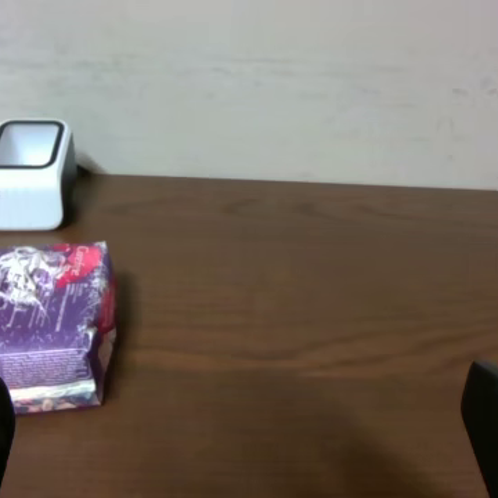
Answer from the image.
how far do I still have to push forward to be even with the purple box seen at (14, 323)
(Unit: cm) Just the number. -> 15.3
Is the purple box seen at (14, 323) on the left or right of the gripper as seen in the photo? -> left
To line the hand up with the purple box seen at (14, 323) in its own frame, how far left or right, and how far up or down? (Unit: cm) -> left: 12.9 and down: 8.2
